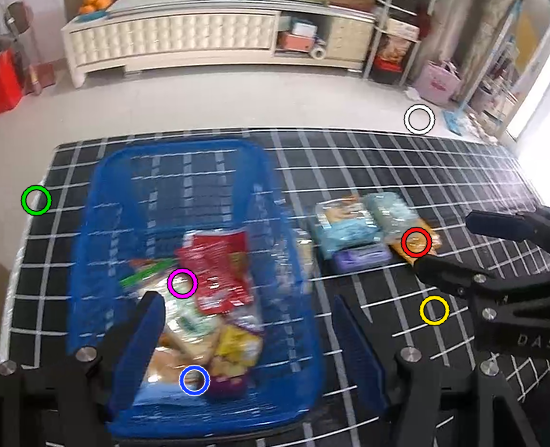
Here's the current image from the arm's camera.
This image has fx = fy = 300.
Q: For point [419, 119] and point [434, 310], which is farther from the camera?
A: Looking at point [419, 119] and point [434, 310], the one further back is point [419, 119].
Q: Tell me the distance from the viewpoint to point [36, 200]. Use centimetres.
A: From the lens, point [36, 200] is about 33.6 cm away.
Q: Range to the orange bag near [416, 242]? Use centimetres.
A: From the viewpoint of this photo, the orange bag near [416, 242] is 39.0 cm away.
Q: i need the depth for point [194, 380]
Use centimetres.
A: Measured from the camera, point [194, 380] is 23.1 cm away.
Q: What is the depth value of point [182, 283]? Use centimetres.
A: The z-distance from the camera to point [182, 283] is 29.1 cm.
